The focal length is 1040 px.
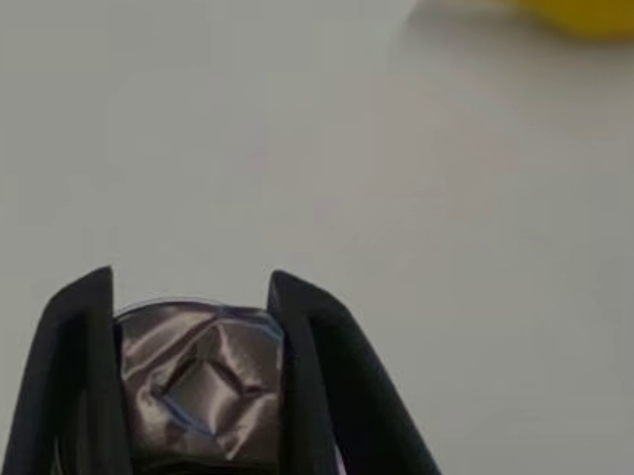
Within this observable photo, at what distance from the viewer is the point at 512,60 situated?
13.77 inches

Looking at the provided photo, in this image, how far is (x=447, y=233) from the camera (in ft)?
1.054

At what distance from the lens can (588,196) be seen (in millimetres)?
331

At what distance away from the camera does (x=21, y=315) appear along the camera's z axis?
11.66 inches

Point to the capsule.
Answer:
[199, 438]

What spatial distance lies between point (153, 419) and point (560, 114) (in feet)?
0.854

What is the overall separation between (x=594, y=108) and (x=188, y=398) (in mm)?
263

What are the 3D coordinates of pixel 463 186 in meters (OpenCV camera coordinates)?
(0.042, -0.014, 0.329)

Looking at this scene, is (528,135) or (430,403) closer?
(430,403)

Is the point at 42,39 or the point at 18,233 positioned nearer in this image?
the point at 18,233

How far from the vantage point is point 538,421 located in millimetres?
299

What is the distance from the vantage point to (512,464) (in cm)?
29.2

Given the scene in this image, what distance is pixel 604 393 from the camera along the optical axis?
30.4cm

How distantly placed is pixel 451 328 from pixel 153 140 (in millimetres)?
107

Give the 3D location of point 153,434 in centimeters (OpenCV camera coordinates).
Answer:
(-1.7, 2.0, 10.3)

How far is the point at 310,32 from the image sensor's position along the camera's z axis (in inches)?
13.70

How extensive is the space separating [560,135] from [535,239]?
3.7 centimetres
